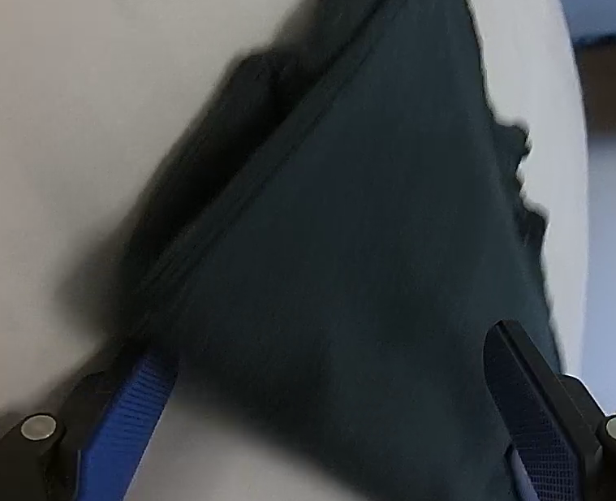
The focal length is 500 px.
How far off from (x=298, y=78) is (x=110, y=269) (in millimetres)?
82

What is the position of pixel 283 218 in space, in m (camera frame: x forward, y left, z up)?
(0.132, 0.006, 0.008)

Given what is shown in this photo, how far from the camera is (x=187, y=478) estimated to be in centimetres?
12.2

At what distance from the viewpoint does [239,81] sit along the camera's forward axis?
0.134 metres

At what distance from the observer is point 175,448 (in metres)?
0.120

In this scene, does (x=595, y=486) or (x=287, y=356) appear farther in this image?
(x=287, y=356)

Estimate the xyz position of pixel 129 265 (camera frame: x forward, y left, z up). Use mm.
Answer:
(110, 40, -4)

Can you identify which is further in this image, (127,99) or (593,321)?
(593,321)

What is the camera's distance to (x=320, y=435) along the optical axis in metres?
0.151

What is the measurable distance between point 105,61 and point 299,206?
6.2 centimetres

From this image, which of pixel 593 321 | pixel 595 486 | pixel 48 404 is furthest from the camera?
pixel 593 321

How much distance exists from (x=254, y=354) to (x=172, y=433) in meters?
0.030

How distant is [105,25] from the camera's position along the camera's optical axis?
0.340ft

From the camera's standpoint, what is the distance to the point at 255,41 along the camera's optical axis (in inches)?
5.79

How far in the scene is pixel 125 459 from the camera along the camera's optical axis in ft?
0.285

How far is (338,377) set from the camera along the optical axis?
0.148 m

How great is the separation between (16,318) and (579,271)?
879 mm

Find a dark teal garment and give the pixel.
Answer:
(370,174)
